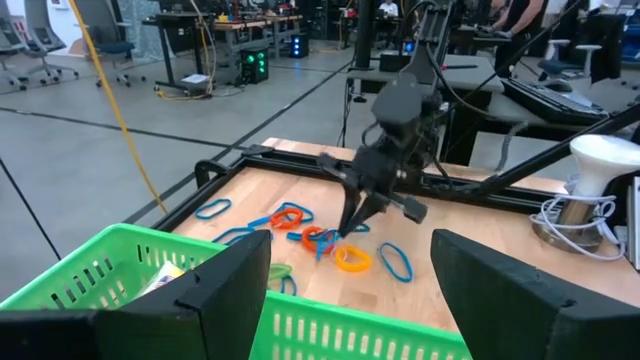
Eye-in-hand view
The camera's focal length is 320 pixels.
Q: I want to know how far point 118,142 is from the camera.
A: 2.90 m.
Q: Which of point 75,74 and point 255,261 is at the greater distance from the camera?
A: Point 75,74.
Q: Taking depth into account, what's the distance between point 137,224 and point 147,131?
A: 1.54 m.
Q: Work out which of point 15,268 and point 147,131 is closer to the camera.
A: Point 15,268.
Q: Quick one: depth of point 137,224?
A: 1.90 m.
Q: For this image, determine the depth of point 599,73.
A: 3.50 m.
